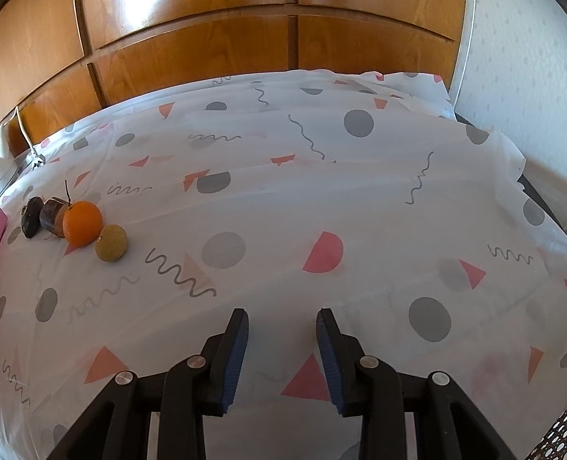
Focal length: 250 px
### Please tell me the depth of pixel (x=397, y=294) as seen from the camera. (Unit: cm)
~13 cm.

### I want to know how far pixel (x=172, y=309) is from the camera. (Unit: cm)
~13 cm.

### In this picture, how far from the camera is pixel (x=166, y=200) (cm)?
~20 cm.

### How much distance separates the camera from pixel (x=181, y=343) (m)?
~0.12 m.

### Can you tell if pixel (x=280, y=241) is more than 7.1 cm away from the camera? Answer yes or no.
Yes.

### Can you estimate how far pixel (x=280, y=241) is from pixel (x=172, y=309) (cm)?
~8 cm.

